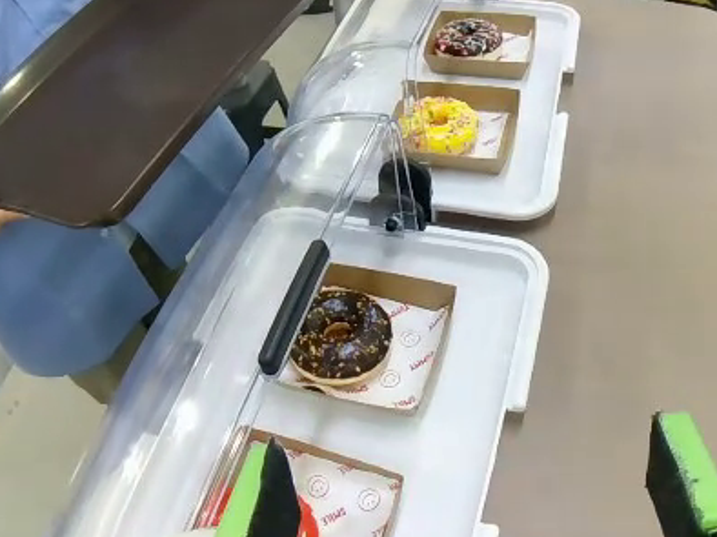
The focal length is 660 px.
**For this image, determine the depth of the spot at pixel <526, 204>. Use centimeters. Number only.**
65.9

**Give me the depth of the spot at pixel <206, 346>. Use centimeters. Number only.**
59.5

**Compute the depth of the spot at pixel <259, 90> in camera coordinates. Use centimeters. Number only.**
177.7

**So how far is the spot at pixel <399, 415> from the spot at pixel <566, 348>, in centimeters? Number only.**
16.4

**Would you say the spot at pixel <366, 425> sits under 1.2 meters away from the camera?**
Yes

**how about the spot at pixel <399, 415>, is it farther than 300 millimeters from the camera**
Yes

